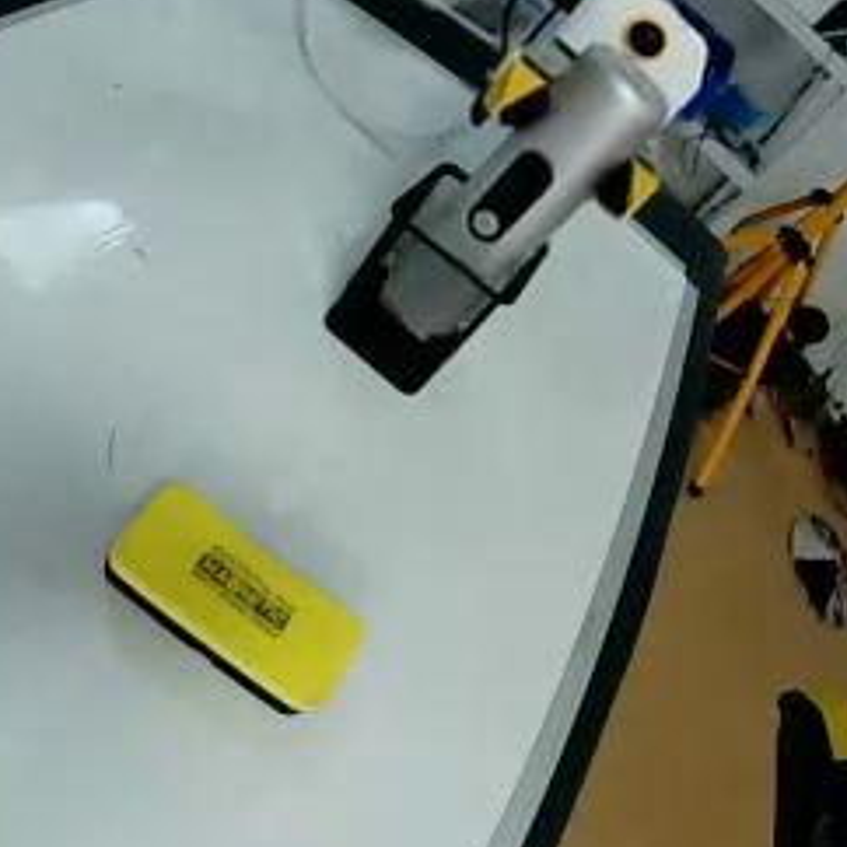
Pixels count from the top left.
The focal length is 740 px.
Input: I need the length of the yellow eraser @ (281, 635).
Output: 10.8 cm end to end.
